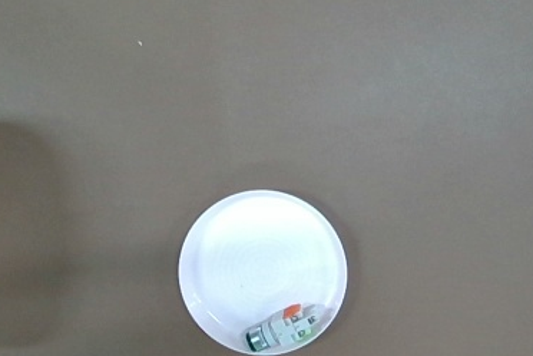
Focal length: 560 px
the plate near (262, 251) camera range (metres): 0.619
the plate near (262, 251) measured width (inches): 7.2
